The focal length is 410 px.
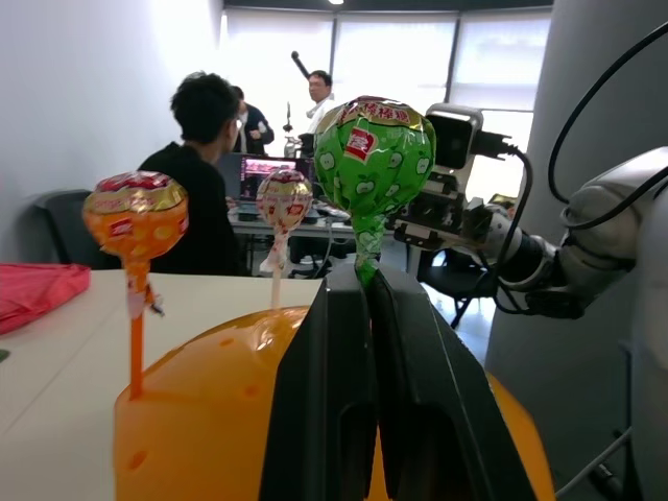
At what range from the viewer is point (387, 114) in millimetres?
101

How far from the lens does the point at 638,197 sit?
0.329 meters

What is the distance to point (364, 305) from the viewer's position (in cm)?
7.5

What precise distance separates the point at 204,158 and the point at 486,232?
871mm

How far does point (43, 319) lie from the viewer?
0.632 m

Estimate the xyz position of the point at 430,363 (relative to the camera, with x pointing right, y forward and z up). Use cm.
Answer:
(1.5, 6.3, -1.7)

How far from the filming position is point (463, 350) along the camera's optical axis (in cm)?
6.7

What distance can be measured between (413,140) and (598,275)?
0.371 meters

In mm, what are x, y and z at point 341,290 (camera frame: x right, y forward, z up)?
(2, 82, -8)

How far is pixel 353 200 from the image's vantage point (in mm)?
99

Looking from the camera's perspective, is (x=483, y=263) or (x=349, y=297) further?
(x=483, y=263)

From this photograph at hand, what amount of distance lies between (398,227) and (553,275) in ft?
0.600

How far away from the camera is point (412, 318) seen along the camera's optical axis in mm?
72

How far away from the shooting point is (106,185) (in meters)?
0.258

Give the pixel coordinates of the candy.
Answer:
[373, 158]

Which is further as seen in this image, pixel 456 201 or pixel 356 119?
pixel 456 201

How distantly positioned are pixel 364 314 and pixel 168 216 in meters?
0.216

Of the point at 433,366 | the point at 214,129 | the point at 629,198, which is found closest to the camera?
the point at 433,366
